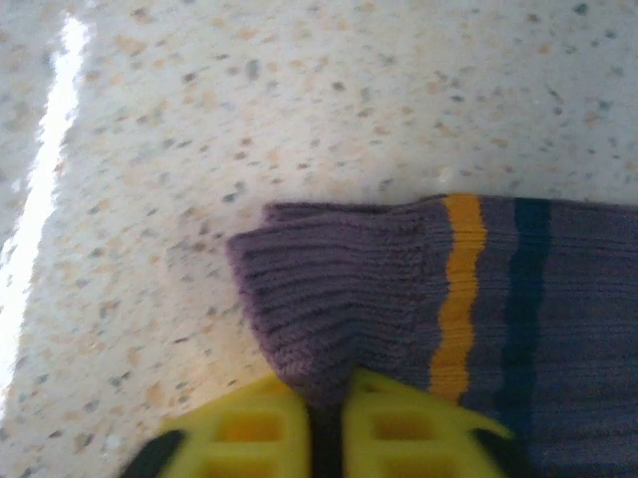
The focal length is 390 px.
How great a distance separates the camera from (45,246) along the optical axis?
0.264ft

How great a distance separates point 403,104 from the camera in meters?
0.10

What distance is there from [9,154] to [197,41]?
1.77 inches

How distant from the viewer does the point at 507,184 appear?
0.10 meters

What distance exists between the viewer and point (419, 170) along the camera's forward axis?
0.10 m

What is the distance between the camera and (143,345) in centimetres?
8.6

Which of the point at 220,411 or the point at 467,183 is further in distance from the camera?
the point at 467,183

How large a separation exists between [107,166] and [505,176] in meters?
0.10

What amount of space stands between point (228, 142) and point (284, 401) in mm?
56

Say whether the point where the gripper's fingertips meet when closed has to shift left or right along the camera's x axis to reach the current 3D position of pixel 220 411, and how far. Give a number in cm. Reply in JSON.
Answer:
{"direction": "left", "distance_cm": 1.9}

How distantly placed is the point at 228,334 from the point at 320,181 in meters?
0.04

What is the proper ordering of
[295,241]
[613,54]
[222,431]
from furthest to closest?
1. [613,54]
2. [295,241]
3. [222,431]

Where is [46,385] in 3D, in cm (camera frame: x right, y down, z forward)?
(-5.9, 3.1, 8.2)

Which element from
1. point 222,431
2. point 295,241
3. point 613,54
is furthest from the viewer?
point 613,54

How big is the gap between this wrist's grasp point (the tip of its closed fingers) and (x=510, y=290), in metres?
0.05

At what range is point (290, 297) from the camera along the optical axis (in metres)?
0.08

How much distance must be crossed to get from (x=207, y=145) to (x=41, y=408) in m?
0.07

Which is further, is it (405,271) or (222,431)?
(405,271)

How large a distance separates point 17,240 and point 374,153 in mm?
80

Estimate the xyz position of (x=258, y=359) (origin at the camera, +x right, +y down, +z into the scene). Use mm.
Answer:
(-15, 28, 93)

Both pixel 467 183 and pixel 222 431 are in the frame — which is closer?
pixel 222 431

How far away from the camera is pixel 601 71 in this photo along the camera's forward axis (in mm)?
110

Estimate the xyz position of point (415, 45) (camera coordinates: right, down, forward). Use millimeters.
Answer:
(23, -49, 96)

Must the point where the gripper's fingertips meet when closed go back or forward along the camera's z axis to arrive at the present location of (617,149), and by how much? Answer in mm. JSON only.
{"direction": "forward", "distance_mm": 20}

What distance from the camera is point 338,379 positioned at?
0.266ft

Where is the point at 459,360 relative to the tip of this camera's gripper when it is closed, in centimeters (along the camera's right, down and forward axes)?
(3.2, -0.6, 0.1)

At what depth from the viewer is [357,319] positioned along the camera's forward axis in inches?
3.48
